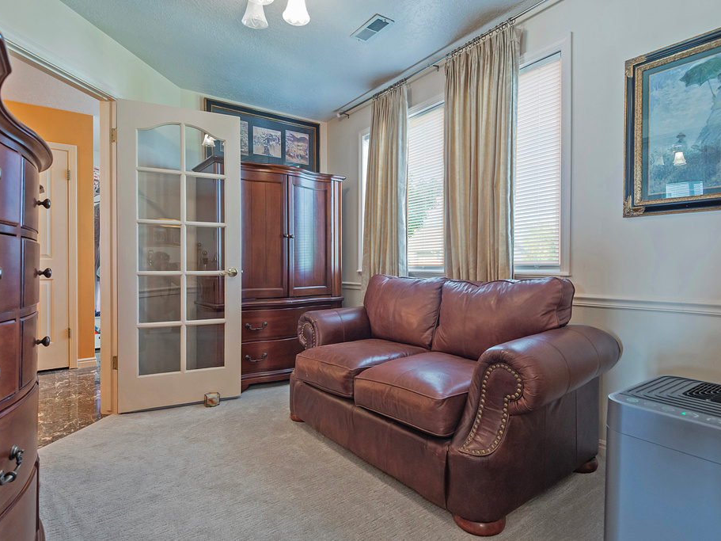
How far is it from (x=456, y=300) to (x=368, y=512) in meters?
1.17

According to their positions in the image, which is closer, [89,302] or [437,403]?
[437,403]

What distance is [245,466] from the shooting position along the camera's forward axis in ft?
6.42

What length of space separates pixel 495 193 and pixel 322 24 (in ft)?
5.08

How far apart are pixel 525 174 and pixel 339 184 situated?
1.82 m

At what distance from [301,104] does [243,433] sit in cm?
298

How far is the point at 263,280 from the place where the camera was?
11.0 feet

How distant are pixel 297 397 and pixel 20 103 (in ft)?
12.5

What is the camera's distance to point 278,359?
3374 millimetres

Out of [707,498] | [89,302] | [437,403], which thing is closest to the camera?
[707,498]

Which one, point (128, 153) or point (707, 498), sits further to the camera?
point (128, 153)

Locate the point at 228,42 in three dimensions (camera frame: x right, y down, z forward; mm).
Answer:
(-916, -1582, 2828)

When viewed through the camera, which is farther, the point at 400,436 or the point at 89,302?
the point at 89,302

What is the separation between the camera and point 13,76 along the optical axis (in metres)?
3.06

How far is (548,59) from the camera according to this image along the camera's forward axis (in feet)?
7.64

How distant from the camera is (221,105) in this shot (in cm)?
380

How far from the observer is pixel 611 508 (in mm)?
1123

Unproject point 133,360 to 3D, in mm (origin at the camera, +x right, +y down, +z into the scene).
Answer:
(-1529, 602, 2759)

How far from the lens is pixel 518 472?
1482 millimetres

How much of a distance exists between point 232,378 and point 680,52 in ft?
10.6

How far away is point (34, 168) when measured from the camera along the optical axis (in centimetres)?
118

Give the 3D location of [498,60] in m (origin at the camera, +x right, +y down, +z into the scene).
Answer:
(0.84, -1.28, 2.44)

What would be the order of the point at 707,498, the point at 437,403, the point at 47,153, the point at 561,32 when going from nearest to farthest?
1. the point at 707,498
2. the point at 47,153
3. the point at 437,403
4. the point at 561,32
